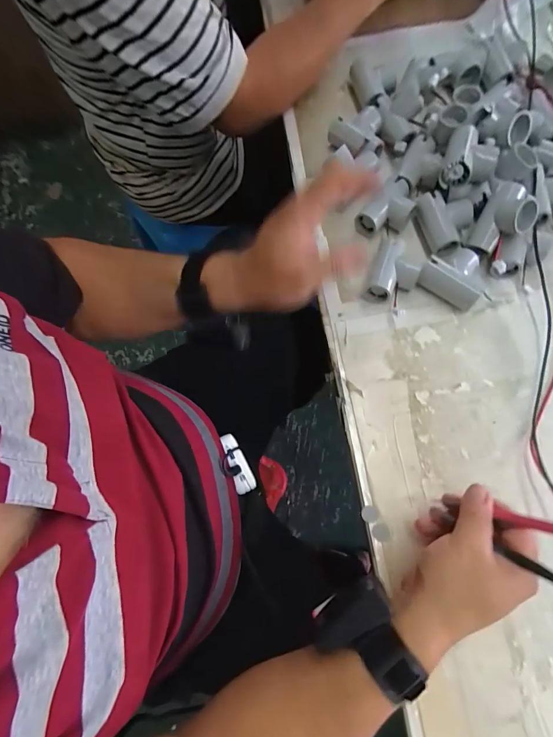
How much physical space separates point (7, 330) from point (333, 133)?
49.5 cm

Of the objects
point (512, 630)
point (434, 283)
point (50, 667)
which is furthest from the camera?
point (434, 283)

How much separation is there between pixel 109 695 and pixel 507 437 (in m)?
0.417

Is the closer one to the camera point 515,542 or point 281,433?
point 515,542

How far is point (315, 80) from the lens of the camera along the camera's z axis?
2.018 ft

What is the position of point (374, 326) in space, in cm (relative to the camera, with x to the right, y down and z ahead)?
(12.2, -4.5, 43.8)

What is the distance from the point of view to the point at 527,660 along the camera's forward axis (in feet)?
0.955

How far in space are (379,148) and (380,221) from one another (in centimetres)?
11.5

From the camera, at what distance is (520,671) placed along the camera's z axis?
0.288 meters

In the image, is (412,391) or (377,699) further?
(412,391)

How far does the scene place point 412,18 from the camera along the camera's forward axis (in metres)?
0.638

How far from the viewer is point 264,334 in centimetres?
55.2

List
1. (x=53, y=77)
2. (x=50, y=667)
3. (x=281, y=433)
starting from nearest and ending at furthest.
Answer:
(x=50, y=667)
(x=281, y=433)
(x=53, y=77)

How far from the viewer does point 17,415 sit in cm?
20.2

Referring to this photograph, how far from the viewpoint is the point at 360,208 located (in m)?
0.471

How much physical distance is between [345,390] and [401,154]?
0.350m

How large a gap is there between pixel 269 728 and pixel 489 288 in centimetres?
50.3

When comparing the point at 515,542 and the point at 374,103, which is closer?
the point at 515,542

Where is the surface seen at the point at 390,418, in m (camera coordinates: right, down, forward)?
(0.129, 0.061, 0.388)

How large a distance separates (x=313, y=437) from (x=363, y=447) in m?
0.758

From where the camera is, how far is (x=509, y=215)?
0.422 meters

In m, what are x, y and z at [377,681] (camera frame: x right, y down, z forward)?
(0.076, 0.238, 0.233)

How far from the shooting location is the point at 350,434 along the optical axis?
0.384 m
